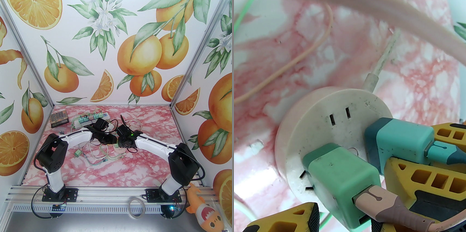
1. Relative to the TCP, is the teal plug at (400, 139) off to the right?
yes
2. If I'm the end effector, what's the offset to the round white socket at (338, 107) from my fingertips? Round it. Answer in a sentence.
I'd say 0 inches right, 1 inch up and 2 inches forward.
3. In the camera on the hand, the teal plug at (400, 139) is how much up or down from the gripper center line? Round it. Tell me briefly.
Around 1 inch up, I think.
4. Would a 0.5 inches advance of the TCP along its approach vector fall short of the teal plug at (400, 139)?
yes
